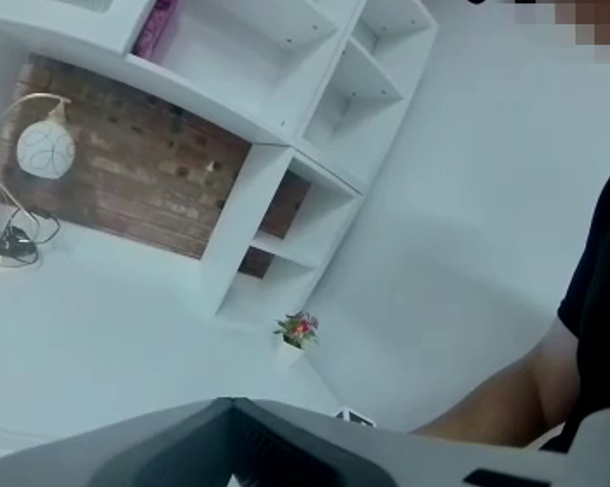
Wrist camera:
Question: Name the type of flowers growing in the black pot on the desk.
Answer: The pot on the desk is white, not black, and I can't tell what type the flowers are.

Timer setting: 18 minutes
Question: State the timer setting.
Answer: 18 minutes

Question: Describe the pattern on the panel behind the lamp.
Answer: brick pattern

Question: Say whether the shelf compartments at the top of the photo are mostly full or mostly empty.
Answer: mostly empty

Question: How far off is the spot at 337,322 from the round lamp near 33,156 in inches?
Answer: 40.6

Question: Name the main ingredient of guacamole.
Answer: avocado

